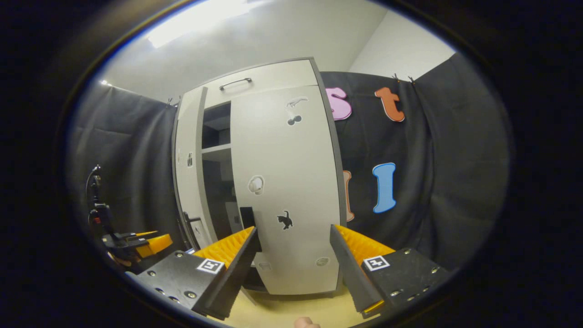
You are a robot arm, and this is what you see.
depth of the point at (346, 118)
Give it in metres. I'd say 0.691 metres.
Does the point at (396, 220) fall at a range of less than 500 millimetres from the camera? nope
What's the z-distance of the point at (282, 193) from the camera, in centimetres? It's roughly 37.3 centimetres from the lens.
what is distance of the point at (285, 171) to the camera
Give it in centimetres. Somewhere near 37.3 centimetres.
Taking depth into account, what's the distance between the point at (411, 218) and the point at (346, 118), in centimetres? They're about 80.5 centimetres apart.
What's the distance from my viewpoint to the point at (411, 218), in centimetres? The camera is 63.9 centimetres from the point at (411, 218).
